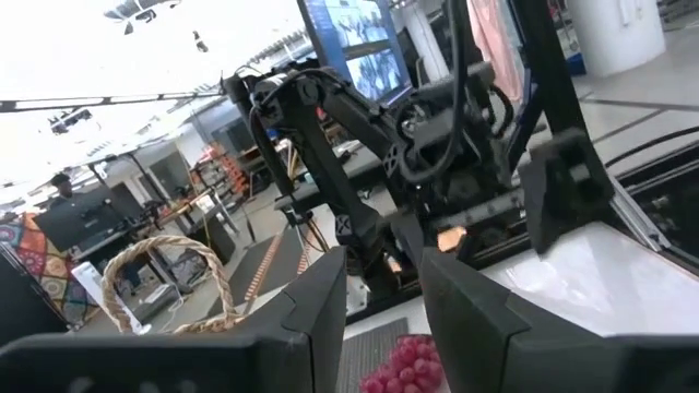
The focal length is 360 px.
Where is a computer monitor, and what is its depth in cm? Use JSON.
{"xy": [81, 217], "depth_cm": 338.8}
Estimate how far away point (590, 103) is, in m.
3.253
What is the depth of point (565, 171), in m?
0.250
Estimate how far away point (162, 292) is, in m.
3.659
